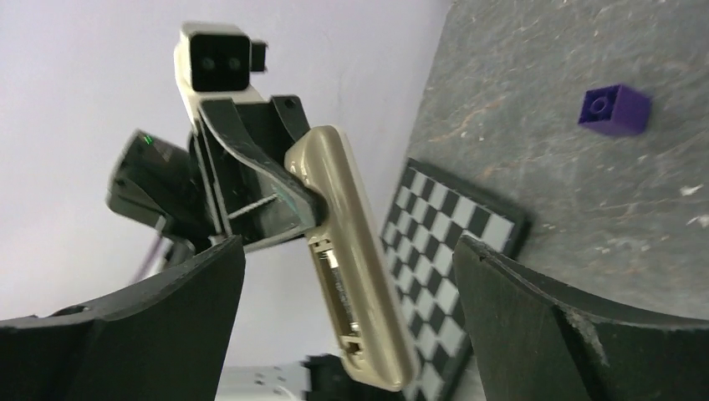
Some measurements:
The z-distance from the camera to pixel <201, 93> is twenty-five centimetres.
The z-distance from the camera to pixel <563, 291> is nine centimetres.
The z-distance from the camera to pixel <592, 207> is thirty-three centimetres.
The z-distance from the camera to pixel <600, 26> is thirty-seven centimetres.
The z-distance from the camera to pixel <330, 86> is seventy-four centimetres.
